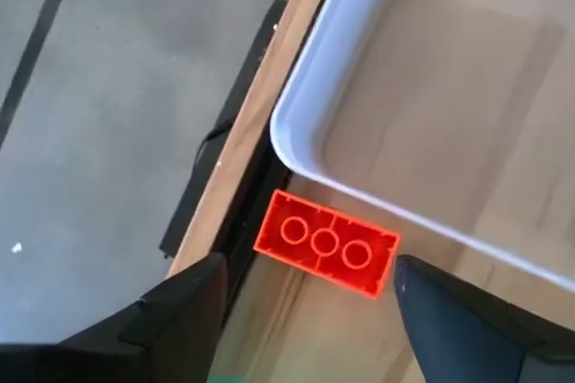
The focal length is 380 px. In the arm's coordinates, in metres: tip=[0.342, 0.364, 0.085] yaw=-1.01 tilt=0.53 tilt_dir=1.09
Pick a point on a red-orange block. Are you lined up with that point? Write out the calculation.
Red-orange block: at (333, 245)
Where the gripper would land: (347, 264)
Offset right in the image: about -0.006 m
Offset up in the image: about 0.009 m
Image right, in the arm's axes = (cos(yaw), sin(yaw)) = (cos(-1.01), sin(-1.01)) = (0.532, -0.847)
Image up, in the arm's axes = (-sin(yaw), cos(yaw)) = (0.847, 0.532)
Move = offset right * image right + offset up * image up = -0.006 * (0.532, -0.847) + 0.009 * (0.847, 0.532) = (0.004, 0.010) m
Target = tip + move = (0.342, 0.364) + (0.004, 0.010) = (0.346, 0.374) m
Distance to move = sqrt(0.004^2 + 0.010^2) = 0.011 m
Lined up (within 0.02 m)? 0.011 < 0.02, so yes
